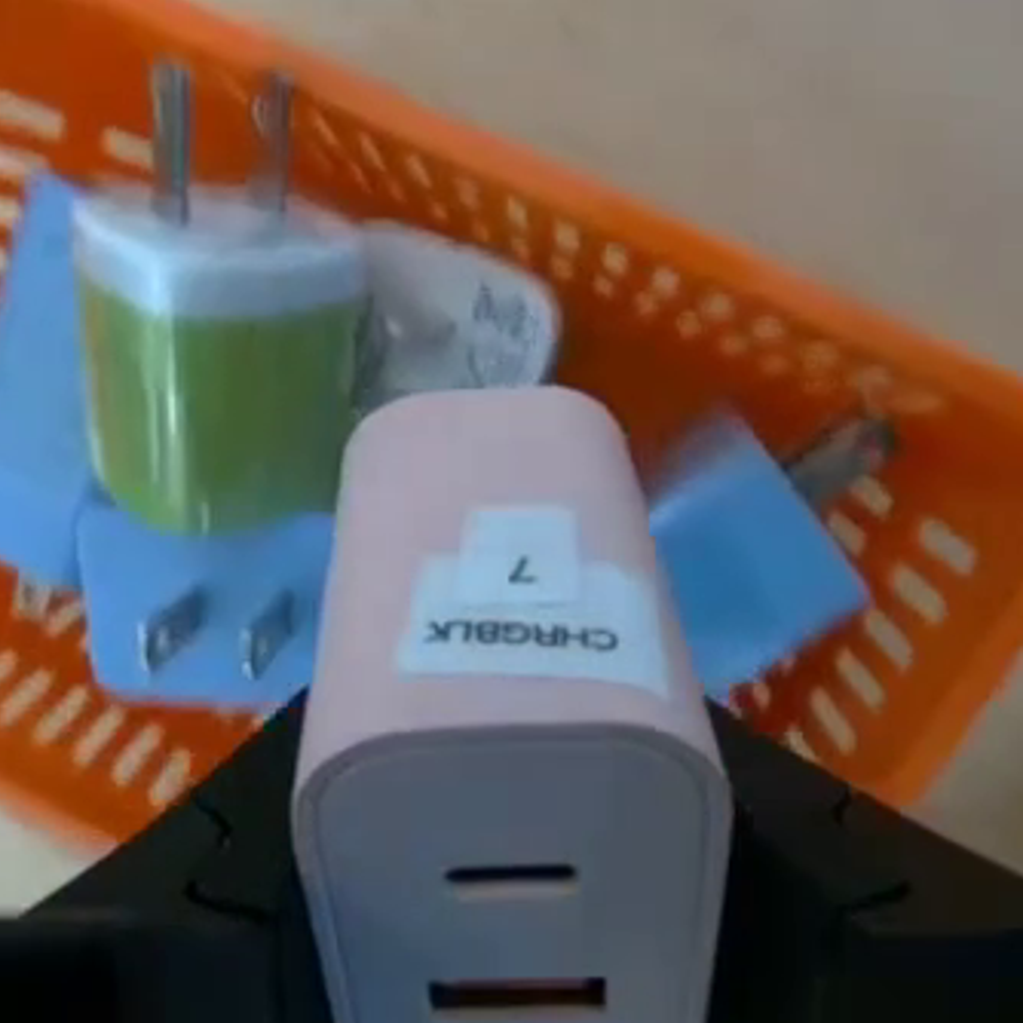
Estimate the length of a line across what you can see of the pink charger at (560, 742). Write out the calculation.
Actual size ≈ 2.7 cm
Endpoints: (301, 742), (715, 742)
Size in pixels = 715 - 301 = 414 px
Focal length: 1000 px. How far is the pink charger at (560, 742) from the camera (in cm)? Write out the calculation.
Depth = focal length × actual size / size in pixels = 1000 × 2.7 / 414 = 6.5 cm
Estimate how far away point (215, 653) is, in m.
0.136
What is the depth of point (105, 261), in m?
0.113
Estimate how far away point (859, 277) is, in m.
0.158
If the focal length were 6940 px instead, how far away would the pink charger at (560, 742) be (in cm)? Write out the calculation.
Depth = focal length × actual size / size in pixels = 6940 × 2.7 / 414 = 45.3 cm
